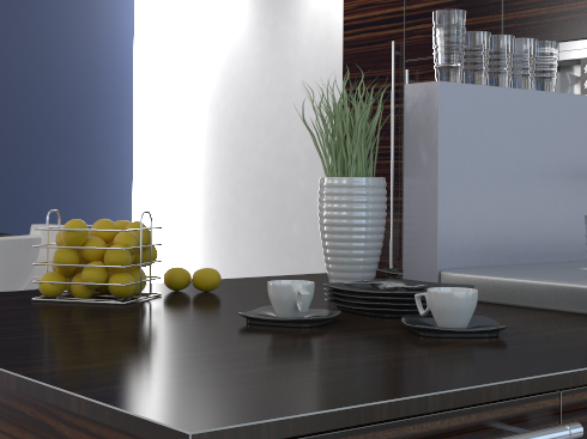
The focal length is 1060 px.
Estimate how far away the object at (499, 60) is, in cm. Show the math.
Opposite edges: (502, 33), (498, 86)
Actual size ≈ 11.9 cm
Apparent size = √((502 − 498)² + (86 − 33)²) = 53 px
Depth = focal length × actual size / apparent size = 1060 × 11.9 / 53 = 238.0 cm
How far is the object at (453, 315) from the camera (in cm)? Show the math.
Opposite edges: (406, 325), (504, 325)
Actual size ≈ 15.3 cm
Apparent size = 504 − 406 = 98 px
Depth = focal length × actual size / apparent size = 1060 × 15.3 / 98 = 165.5 cm
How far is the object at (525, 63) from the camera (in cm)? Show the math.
Opposite edges: (524, 37), (522, 89)
Actual size ≈ 11.9 cm
Apparent size = √((524 − 522)² + (89 − 37)²) = 52 px
Depth = focal length × actual size / apparent size = 1060 × 11.9 / 52 = 242.6 cm
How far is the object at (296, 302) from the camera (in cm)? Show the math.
Opposite edges: (241, 312), (340, 311)
Actual size ≈ 16.5 cm
Apparent size = √((340 − 241)² + (312 − 311)²) = 99 px
Depth = focal length × actual size / apparent size = 1060 × 16.5 / 99 = 176.7 cm
